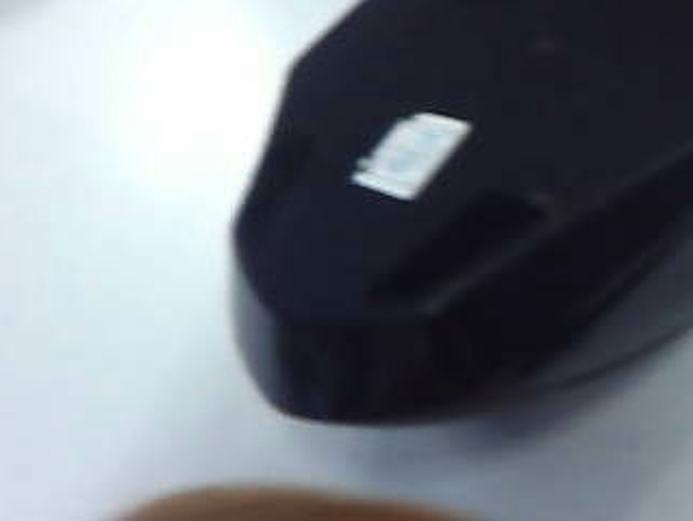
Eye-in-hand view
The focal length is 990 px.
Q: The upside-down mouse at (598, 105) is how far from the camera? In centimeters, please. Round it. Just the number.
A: 9
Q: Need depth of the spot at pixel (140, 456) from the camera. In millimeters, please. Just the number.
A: 133
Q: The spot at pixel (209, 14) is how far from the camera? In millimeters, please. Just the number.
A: 177
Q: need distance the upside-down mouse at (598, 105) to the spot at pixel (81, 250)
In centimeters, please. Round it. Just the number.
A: 9
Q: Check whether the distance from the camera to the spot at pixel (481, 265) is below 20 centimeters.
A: Yes
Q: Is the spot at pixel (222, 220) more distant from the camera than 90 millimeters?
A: Yes
